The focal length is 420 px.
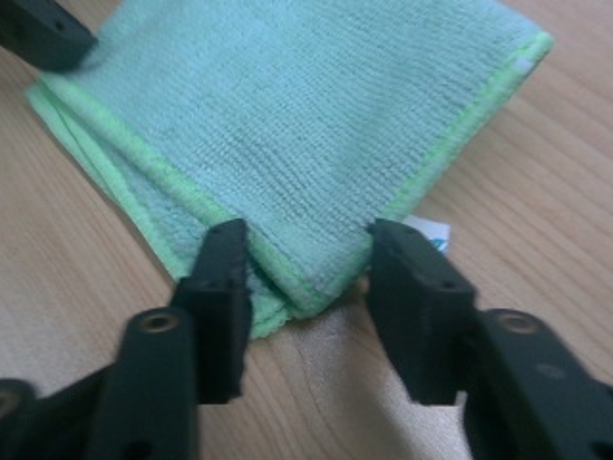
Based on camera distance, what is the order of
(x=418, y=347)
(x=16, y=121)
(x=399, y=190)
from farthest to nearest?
(x=16, y=121), (x=399, y=190), (x=418, y=347)

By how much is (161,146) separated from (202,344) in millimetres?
61

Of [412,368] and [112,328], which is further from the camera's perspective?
[112,328]

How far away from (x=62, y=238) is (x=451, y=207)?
12.0 cm

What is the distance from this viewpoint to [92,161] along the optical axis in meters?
0.13

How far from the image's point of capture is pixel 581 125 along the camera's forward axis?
0.15m

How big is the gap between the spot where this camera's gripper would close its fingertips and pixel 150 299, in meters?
0.05

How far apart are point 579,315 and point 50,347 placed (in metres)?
0.14

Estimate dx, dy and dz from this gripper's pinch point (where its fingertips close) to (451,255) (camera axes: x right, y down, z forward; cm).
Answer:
(4.2, 0.1, 1.1)

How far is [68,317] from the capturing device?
0.11 meters

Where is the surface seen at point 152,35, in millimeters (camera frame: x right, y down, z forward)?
(-53, -66, 138)

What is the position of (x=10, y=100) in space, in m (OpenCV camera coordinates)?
(-0.109, -0.048, 0.144)

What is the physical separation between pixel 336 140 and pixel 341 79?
0.02 m

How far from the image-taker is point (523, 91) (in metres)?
0.15

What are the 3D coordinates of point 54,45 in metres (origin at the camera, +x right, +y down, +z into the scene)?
(-0.078, -0.057, 0.122)

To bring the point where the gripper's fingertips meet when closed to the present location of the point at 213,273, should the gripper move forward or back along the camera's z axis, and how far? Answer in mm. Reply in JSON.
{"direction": "back", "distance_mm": 37}

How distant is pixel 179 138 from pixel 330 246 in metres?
0.05

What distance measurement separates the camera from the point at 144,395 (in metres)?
0.05

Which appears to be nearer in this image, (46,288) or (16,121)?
(46,288)

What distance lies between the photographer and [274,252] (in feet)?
0.31

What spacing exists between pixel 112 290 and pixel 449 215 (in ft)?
0.34

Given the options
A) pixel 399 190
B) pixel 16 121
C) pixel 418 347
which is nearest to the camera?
pixel 418 347

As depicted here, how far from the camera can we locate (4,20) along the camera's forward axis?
0.11m

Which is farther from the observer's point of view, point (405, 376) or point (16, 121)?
point (16, 121)

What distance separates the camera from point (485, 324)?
69mm

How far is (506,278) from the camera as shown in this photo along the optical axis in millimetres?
122

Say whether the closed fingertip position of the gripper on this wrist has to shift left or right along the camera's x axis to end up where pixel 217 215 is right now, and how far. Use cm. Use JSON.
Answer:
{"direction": "left", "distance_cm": 2.1}
